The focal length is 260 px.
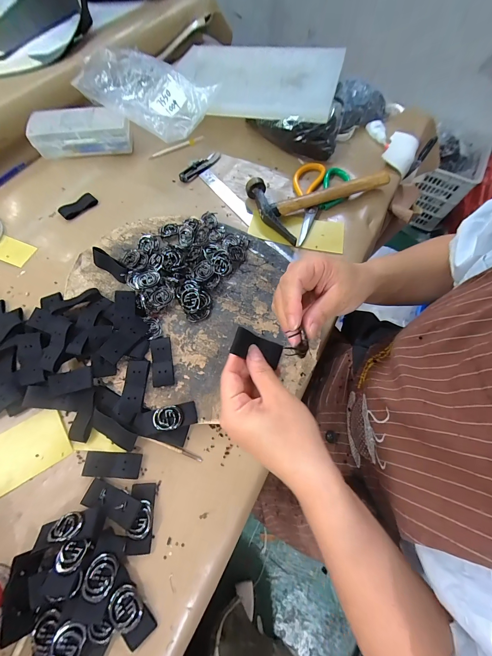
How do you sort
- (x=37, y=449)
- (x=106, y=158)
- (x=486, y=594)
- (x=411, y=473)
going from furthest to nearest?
(x=106, y=158) > (x=37, y=449) > (x=411, y=473) > (x=486, y=594)

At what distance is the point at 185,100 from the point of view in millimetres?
504

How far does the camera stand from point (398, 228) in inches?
21.40

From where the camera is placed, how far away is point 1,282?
0.390 m

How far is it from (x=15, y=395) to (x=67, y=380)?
67mm

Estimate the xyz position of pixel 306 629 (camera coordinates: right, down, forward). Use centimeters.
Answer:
(18.1, 89.7, 77.6)

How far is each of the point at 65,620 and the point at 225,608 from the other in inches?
25.48

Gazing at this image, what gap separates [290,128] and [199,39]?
644 millimetres

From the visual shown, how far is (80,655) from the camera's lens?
23.3cm

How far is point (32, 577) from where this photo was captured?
0.794 ft

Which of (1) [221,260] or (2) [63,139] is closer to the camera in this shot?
(1) [221,260]

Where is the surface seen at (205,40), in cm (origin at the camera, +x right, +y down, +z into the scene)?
(-12.7, -88.8, 80.6)

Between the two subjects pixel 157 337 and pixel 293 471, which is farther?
pixel 157 337

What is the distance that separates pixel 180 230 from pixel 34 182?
30.5cm

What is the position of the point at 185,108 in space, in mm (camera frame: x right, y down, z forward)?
(-118, -427, 507)

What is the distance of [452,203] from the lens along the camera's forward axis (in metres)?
1.290

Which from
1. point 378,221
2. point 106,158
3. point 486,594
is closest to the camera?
point 486,594

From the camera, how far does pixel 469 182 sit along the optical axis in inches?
47.32

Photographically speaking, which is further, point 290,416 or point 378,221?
point 378,221

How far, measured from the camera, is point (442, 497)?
0.611ft

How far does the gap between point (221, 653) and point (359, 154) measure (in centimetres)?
110.7

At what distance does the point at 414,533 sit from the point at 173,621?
0.234 meters

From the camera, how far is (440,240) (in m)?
0.344
